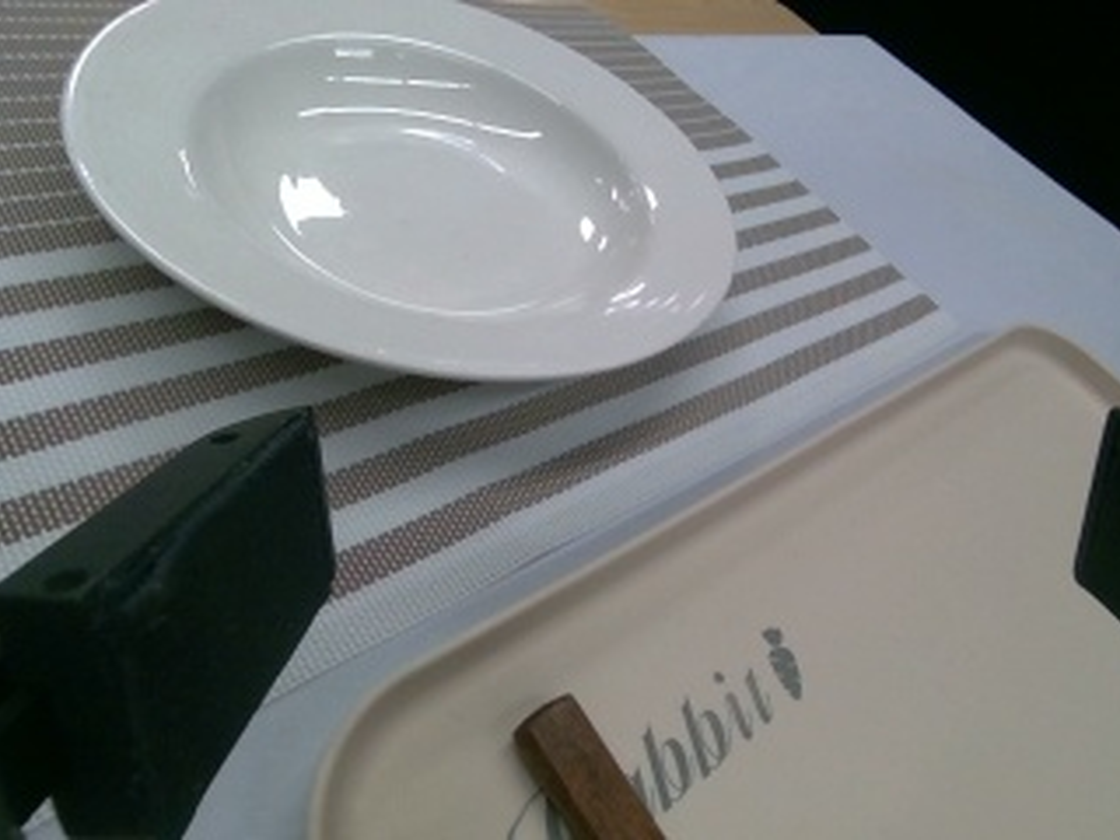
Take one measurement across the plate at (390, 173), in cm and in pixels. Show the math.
Actual size: about 20.6 cm
Edges: (85, 190), (719, 190)
Apparent size = 719 - 85 = 634 px
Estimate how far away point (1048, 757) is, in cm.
22.1
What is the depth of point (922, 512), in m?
0.269
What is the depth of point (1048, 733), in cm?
22.6
